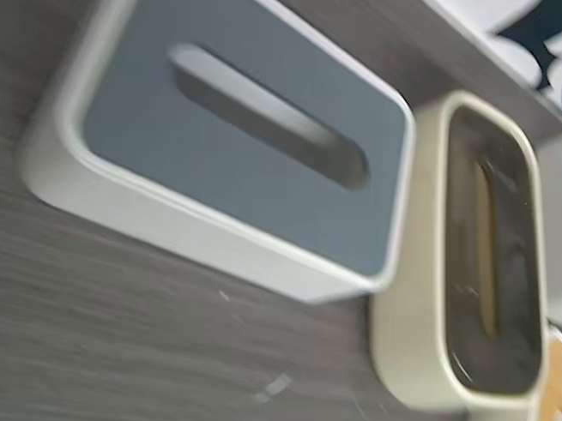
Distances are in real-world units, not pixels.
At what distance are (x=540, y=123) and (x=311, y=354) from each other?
38.2cm

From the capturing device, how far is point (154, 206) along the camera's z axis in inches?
10.48

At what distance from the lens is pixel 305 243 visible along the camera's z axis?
294 mm

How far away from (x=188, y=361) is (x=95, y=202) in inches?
3.53

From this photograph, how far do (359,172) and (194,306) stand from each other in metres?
0.11

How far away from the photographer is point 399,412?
15.10 inches

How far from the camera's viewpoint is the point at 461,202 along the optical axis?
0.36 m

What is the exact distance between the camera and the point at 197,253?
313 mm

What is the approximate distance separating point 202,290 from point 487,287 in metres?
0.18

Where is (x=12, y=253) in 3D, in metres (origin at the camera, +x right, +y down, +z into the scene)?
(-0.108, 0.016, 0.289)

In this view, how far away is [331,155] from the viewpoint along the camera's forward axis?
1.044ft

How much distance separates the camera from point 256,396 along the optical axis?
0.33m

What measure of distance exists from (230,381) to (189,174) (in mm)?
116

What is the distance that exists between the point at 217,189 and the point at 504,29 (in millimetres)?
406

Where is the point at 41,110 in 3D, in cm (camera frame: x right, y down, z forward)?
(-10.5, -4.5, 30.8)

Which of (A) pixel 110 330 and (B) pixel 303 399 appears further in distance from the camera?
(B) pixel 303 399

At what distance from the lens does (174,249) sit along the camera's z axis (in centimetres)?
31.8

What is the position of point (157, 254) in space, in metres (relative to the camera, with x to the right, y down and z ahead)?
(-0.057, 0.020, 0.321)

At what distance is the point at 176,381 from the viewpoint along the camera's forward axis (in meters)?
0.31
